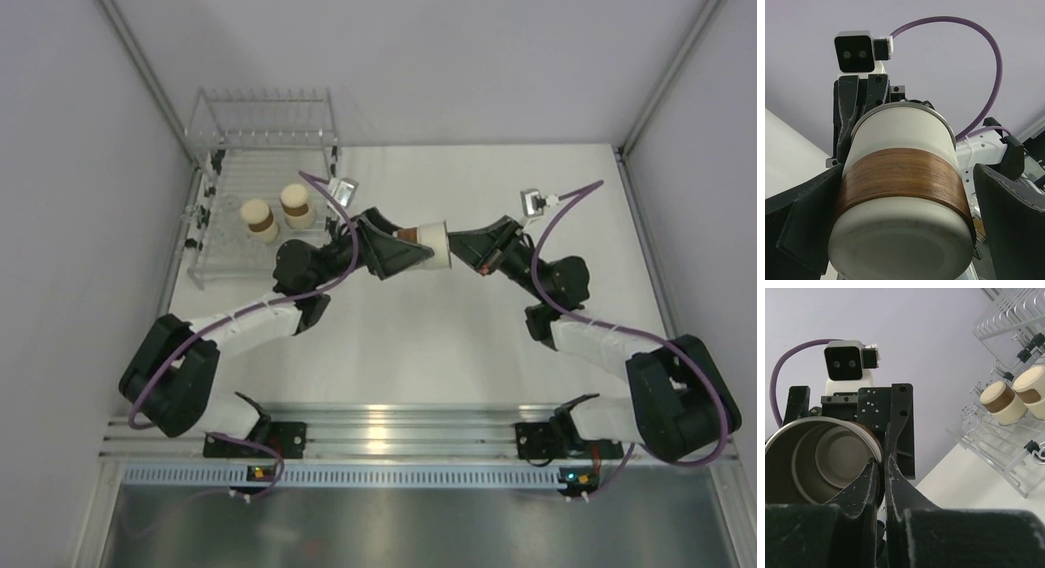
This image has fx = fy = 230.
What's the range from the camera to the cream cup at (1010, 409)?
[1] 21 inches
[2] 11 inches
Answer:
[1]
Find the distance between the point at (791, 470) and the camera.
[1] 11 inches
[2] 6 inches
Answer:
[2]
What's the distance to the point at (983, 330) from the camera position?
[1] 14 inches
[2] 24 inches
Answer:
[2]
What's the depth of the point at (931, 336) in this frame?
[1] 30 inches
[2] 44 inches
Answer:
[1]
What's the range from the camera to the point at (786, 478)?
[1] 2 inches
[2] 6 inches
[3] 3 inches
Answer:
[2]
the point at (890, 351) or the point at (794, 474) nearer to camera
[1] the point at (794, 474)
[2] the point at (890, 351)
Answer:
[1]
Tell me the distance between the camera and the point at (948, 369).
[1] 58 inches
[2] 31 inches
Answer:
[2]
